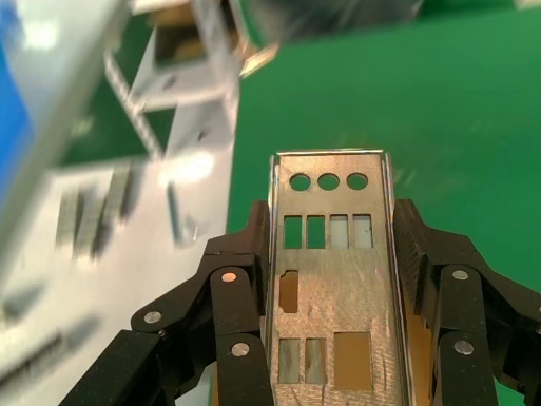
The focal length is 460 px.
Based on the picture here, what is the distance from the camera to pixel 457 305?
0.105 metres

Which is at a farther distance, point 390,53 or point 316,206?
point 390,53

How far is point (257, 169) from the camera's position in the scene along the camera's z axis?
535mm

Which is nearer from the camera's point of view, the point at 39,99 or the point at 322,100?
the point at 39,99

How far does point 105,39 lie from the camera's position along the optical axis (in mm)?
238

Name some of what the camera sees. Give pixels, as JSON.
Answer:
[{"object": "plate", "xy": [329, 264]}]

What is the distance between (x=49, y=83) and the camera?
20.4 cm

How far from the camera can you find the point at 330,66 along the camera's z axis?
2.113 ft

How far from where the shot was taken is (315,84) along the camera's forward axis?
623mm

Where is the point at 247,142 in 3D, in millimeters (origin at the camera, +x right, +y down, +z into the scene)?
(-27, -74, 567)

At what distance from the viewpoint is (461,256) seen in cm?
12.5

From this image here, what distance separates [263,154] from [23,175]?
0.384 metres

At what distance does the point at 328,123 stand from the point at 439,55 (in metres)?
0.204

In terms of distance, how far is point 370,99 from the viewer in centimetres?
58.7

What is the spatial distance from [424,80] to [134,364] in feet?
1.921

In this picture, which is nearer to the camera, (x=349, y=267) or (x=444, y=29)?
(x=349, y=267)

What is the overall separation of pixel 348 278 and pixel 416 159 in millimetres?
385

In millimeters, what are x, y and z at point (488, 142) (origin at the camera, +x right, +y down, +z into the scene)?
(250, -69, 508)
